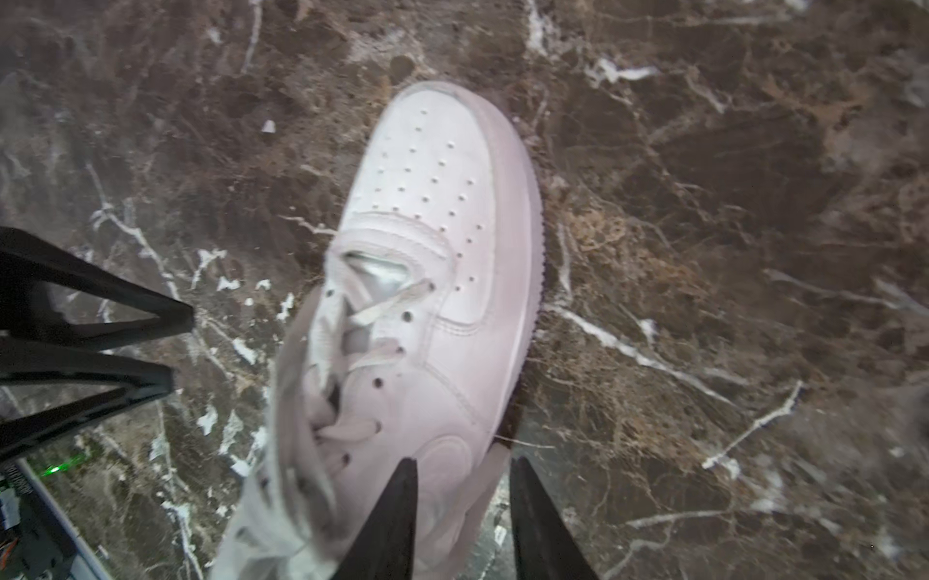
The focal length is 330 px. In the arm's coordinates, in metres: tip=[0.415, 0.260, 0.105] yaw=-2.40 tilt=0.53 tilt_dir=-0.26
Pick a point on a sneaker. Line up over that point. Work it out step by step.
Sneaker: pixel (401, 357)
Where the gripper would land: (496, 405)
Gap right in the image ≈ -0.029 m
Gap up in the image ≈ 0.026 m
Image right, in the arm's axes = (cos(yaw), sin(yaw)) = (cos(-2.40), sin(-2.40)) = (-0.737, -0.675)
Image up, in the arm's axes = (-sin(yaw), cos(yaw)) = (0.675, -0.737)
Move = gap right * image right + gap up * image up = -0.029 * (-0.737, -0.675) + 0.026 * (0.675, -0.737) = (0.039, 0.000) m
Goal = tip + move = (0.415, 0.260) + (0.039, 0.000) = (0.454, 0.260) m
Distance to move = sqrt(0.039^2 + 0.000^2) = 0.039 m
Lined up already (within 0.02 m)? 0.039 >= 0.02, so no
